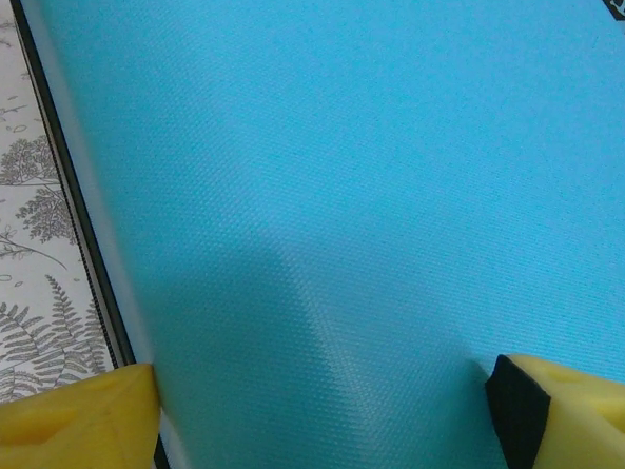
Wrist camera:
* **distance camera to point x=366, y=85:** 4.7 inches
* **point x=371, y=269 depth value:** 3.8 inches
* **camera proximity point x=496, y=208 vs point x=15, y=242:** point x=496, y=208
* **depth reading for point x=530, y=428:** 3.0 inches
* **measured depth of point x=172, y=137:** 3.8 inches
